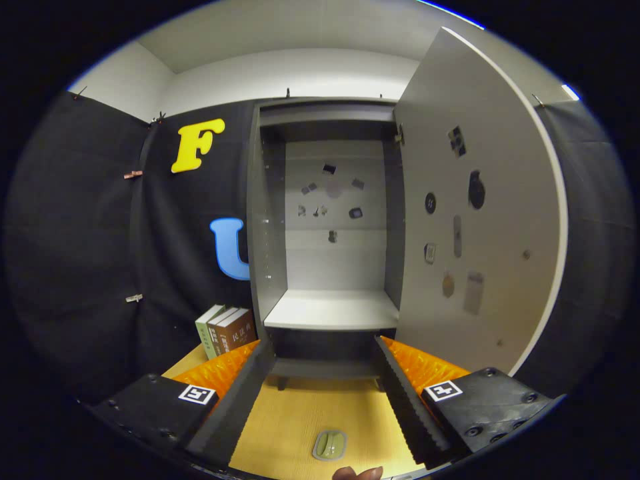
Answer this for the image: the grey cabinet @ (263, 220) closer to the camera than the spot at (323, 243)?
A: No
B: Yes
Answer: B
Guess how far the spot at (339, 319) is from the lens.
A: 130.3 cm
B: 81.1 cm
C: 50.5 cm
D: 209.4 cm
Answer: C
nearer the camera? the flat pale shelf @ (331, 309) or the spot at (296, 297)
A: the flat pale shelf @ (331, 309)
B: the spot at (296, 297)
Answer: A
